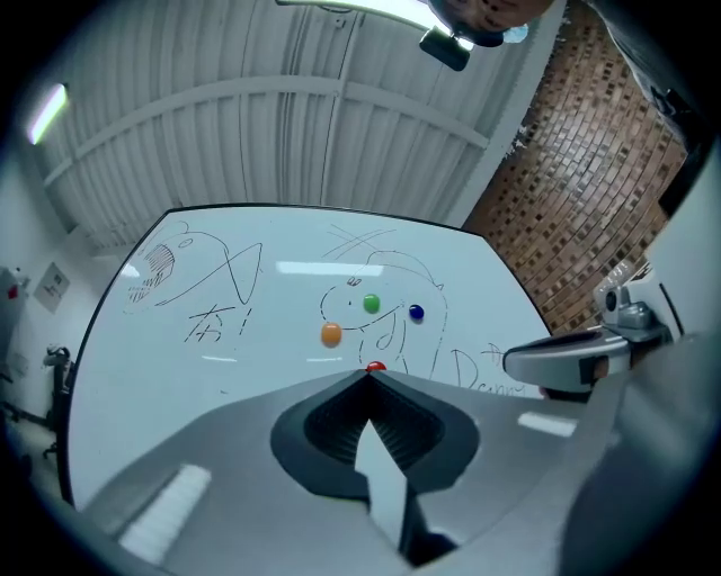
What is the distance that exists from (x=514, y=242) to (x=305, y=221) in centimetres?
140.6

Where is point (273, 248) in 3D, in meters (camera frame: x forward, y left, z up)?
(0.329, 0.190, 0.080)

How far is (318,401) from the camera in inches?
2.39

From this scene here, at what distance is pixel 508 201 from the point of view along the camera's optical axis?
999mm

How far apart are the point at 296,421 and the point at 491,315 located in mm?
443

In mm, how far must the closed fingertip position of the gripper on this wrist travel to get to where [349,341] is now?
139

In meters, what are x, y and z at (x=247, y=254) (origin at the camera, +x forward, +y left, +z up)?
(0.303, 0.235, 0.063)

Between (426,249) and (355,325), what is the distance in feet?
1.025

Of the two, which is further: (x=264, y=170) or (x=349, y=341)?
(x=264, y=170)

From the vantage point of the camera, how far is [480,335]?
0.300 meters

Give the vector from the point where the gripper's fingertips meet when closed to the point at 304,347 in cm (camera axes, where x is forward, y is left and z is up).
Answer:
(11.2, 9.0, -3.2)

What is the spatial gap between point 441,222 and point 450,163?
0.678 metres

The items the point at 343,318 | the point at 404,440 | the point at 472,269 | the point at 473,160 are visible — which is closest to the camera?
the point at 404,440

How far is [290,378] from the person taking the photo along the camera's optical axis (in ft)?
0.628

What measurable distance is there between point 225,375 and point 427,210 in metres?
2.131

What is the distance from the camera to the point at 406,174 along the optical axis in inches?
57.76

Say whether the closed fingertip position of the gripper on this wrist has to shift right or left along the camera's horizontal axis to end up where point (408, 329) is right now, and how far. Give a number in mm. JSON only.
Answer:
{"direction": "right", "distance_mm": 68}

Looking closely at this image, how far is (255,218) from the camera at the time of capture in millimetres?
380

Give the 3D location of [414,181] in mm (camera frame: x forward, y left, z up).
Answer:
(1525, -509, 1058)

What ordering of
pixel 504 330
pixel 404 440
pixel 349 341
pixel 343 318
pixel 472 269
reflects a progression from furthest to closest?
pixel 472 269, pixel 504 330, pixel 343 318, pixel 349 341, pixel 404 440

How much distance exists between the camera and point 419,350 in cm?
25.6

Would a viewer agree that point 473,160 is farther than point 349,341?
Yes

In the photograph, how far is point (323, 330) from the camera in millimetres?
242

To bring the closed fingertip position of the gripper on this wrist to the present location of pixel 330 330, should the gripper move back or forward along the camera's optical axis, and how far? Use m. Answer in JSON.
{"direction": "forward", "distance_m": 0.134}

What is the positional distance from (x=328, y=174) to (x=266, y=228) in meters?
1.350

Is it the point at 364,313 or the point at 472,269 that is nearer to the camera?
the point at 364,313

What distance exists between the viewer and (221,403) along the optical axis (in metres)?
0.147
